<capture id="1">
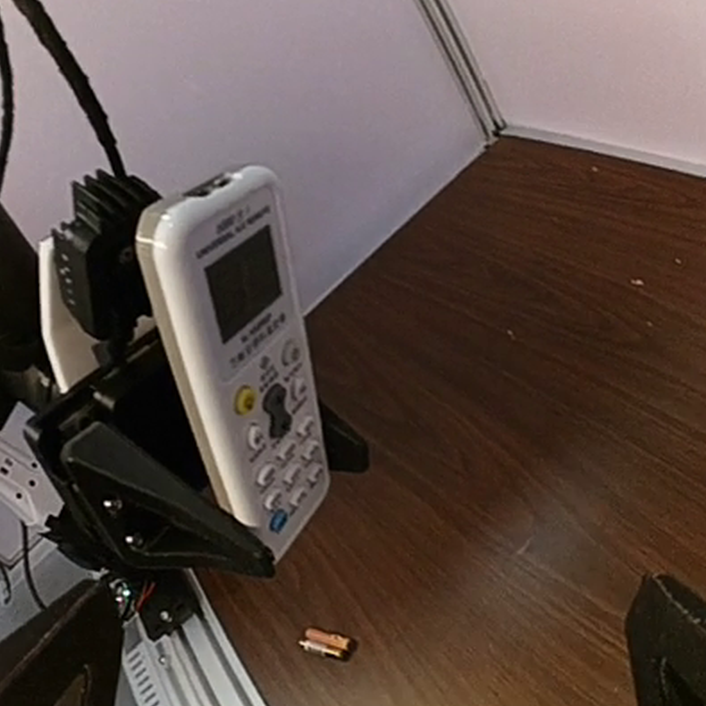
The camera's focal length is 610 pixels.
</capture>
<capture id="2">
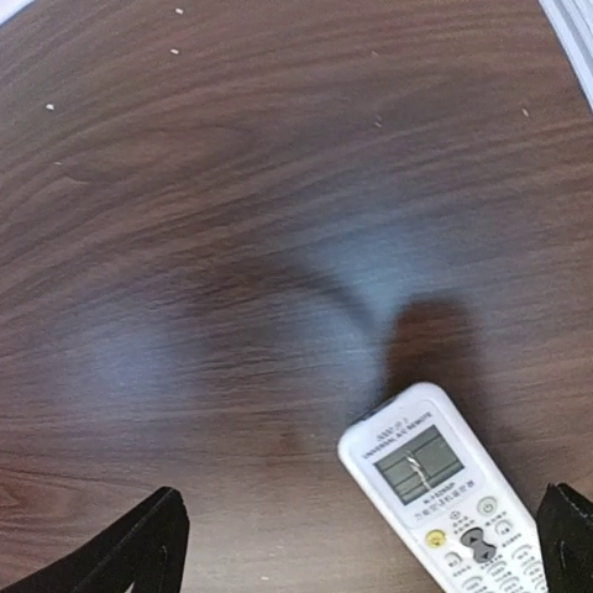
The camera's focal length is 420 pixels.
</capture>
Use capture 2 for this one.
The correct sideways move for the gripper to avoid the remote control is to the left.
